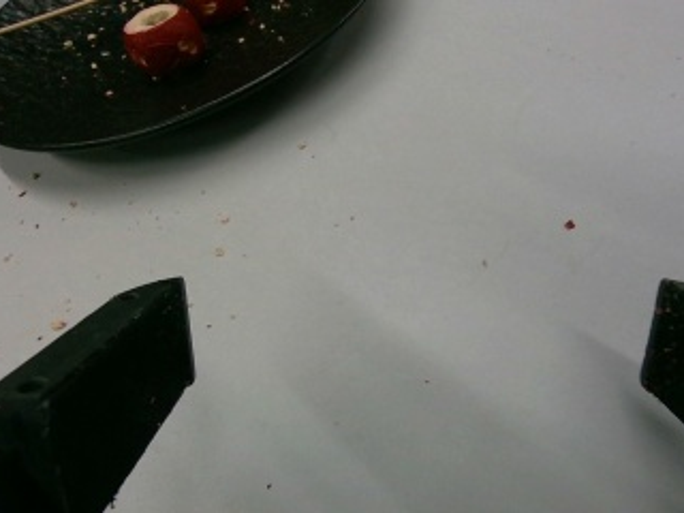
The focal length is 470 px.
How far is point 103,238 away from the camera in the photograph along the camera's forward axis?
17.2cm

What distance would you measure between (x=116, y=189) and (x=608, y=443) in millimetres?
183

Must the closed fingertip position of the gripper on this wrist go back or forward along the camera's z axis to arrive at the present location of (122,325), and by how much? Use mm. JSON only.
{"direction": "back", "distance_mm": 40}

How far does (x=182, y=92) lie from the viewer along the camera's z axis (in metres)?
0.187

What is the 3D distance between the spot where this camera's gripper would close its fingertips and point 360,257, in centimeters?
3.0

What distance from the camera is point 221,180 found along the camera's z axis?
17.4 centimetres

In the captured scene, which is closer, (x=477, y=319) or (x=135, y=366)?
(x=135, y=366)

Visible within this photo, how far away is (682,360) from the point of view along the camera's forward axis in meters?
0.073

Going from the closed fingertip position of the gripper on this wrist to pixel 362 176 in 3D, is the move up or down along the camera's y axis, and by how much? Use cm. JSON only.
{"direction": "up", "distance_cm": 3.4}

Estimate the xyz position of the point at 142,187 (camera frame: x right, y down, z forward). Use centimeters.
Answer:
(-7.6, -2.7, 18.3)

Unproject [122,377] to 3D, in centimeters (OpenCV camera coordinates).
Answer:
(-3.2, 1.8, 7.0)

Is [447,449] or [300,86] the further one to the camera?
[300,86]

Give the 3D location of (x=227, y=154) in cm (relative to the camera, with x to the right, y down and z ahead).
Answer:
(-4.3, -3.9, 18.1)

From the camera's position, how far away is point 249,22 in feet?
0.707

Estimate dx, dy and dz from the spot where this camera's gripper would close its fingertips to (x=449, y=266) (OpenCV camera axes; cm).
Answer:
(1.4, -0.4, 1.8)

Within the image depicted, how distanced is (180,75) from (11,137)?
0.067m

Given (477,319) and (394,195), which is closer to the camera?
(477,319)

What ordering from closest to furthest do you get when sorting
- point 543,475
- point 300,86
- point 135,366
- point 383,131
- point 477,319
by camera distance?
point 135,366 → point 543,475 → point 477,319 → point 383,131 → point 300,86

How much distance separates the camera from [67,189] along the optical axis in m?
0.194

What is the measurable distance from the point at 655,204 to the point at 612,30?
83 mm

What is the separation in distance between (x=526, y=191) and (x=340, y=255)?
0.195ft

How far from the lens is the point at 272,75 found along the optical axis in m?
0.162

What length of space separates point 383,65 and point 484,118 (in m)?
0.054

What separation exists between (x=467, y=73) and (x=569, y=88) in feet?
0.124

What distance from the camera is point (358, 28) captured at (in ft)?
0.684

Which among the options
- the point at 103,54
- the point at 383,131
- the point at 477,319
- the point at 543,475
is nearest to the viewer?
the point at 543,475

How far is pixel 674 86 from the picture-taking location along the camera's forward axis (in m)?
0.145
